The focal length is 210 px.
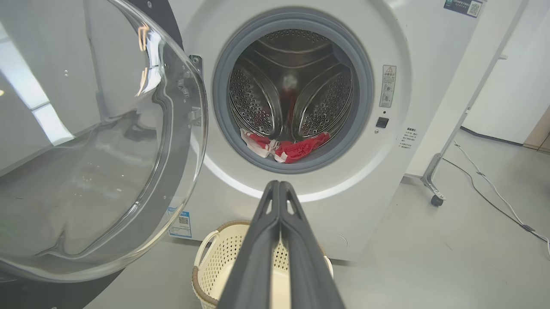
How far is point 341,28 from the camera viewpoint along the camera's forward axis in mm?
337

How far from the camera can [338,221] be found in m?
0.535

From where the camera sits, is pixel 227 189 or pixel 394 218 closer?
pixel 227 189

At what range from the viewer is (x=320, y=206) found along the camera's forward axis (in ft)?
1.681

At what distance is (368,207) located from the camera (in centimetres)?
50.6

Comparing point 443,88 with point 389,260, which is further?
point 389,260

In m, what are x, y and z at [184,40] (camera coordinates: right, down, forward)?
(-0.150, -0.204, 0.345)

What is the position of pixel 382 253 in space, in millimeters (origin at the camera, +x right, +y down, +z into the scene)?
(415, 351, 806)

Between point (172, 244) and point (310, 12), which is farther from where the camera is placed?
point (172, 244)

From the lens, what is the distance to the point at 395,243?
0.875 metres

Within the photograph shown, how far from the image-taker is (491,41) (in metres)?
0.809

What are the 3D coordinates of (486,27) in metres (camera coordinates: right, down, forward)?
(0.828, -0.533, 0.774)

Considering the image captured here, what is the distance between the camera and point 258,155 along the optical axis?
0.479 metres

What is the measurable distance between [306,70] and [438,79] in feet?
1.271

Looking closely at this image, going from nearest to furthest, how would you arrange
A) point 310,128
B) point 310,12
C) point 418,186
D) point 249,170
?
point 310,12, point 249,170, point 310,128, point 418,186

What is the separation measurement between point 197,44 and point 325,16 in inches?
8.58

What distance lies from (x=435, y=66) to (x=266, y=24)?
0.300 m

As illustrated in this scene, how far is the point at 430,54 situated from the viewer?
34.8 cm

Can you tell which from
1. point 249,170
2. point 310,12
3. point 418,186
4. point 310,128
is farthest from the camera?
point 418,186

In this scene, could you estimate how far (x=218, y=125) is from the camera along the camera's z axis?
0.425m

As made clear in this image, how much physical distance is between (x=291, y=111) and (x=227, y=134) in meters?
0.369

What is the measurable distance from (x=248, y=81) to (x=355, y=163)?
39.1 cm

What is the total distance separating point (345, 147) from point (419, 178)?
96.1 cm
